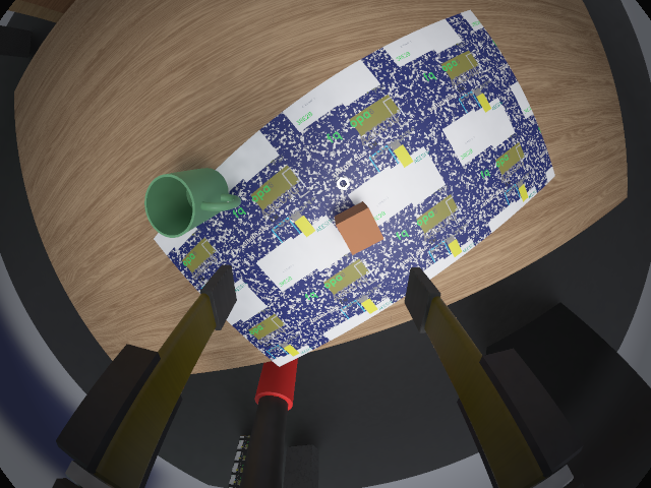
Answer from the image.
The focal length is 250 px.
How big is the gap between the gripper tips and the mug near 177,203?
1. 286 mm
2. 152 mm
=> 1.
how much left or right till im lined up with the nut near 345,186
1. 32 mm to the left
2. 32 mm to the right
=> 2.
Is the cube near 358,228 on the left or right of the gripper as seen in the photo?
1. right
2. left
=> 1.
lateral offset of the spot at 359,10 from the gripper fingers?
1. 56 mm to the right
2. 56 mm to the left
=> 1.
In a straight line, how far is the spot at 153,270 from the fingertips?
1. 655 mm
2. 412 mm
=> 2.
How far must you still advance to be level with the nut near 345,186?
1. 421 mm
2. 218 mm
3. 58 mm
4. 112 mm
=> 2.
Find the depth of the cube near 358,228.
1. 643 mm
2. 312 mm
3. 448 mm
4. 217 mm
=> 2.
